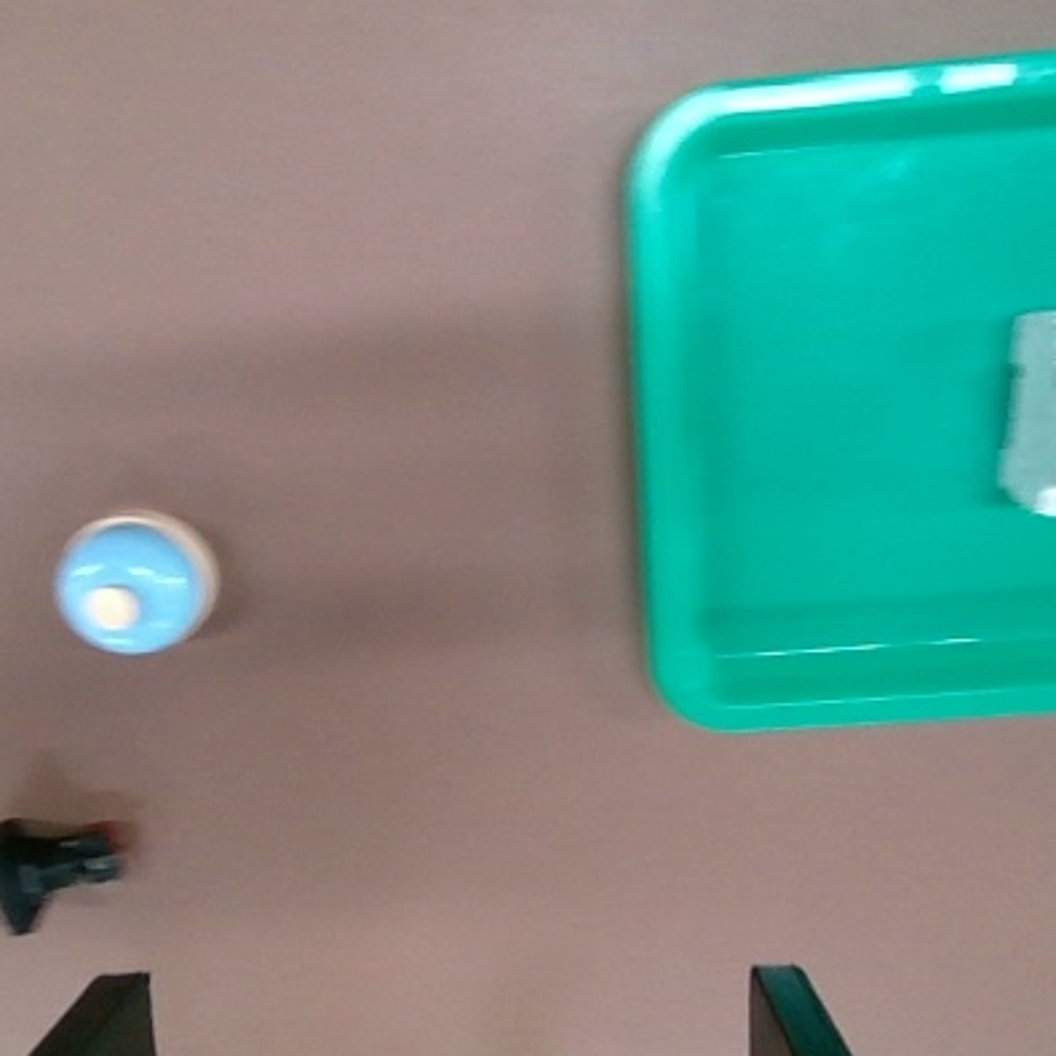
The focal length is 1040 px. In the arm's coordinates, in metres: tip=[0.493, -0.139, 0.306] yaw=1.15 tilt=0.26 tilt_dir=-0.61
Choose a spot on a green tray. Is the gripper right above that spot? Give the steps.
Green tray: at (843, 236)
Where the gripper would land: (520, 493)
Gap right in the image ≈ 0.130 m
Gap up in the image ≈ 0.105 m
Image right, in the arm's axes = (cos(yaw), sin(yaw)) = (cos(1.15), sin(1.15)) = (0.408, 0.913)
Image up, in the arm's axes = (-sin(yaw), cos(yaw)) = (-0.913, 0.408)
Move = gap right × image right + gap up × image up = 0.130 × (0.408, 0.913) + 0.105 × (-0.913, 0.408) = (-0.043, 0.162) m
Target = tip + move = (0.493, -0.139) + (-0.043, 0.162) = (0.450, 0.023) m
Distance to move = √((-0.043)² + 0.162²) = 0.168 m
Lined up (within 0.02 m)? 0.168 ≥ 0.02, so no
